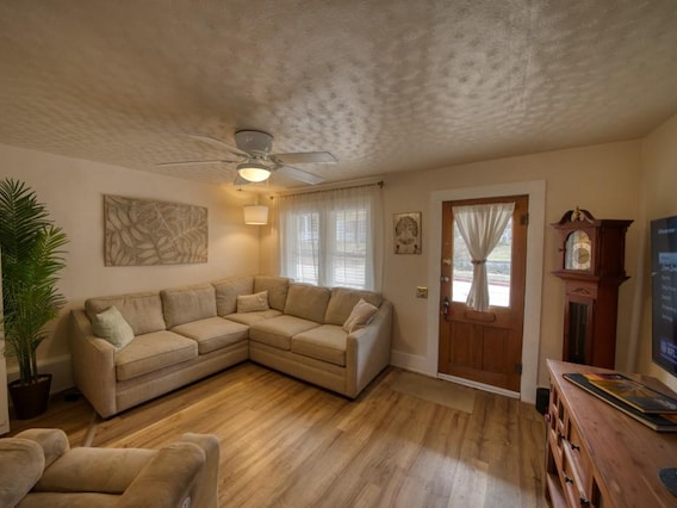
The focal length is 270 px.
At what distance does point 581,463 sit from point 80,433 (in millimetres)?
3216

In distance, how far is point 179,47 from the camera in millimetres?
1160

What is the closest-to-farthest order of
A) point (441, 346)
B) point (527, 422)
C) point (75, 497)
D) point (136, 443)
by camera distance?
point (75, 497) < point (136, 443) < point (527, 422) < point (441, 346)

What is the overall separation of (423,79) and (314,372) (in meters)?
2.64

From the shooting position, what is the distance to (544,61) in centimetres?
129

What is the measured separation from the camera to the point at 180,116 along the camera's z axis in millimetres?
1796

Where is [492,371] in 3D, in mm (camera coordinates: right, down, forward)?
(1579, 1206, 2836)

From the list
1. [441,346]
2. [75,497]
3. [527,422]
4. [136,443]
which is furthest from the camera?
[441,346]

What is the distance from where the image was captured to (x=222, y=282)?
12.8 ft

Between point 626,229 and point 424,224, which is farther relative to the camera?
point 424,224

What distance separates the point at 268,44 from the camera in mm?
1157

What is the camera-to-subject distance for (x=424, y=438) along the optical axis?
7.01 ft

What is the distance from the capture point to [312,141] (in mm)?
2246

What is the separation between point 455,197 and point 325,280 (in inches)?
79.0

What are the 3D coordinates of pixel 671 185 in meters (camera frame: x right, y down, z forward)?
(2.17, -0.45, 1.83)

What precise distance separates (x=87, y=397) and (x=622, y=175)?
5017mm

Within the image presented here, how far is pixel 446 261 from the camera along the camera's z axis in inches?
119

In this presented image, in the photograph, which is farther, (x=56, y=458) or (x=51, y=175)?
(x=51, y=175)

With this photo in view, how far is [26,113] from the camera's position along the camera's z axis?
5.86 feet

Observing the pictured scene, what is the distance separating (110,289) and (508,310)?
4.29 meters

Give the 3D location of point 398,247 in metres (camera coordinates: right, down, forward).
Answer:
(0.72, -0.08, 3.31)

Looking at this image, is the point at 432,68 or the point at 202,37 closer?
the point at 202,37

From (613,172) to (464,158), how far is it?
1.14 m
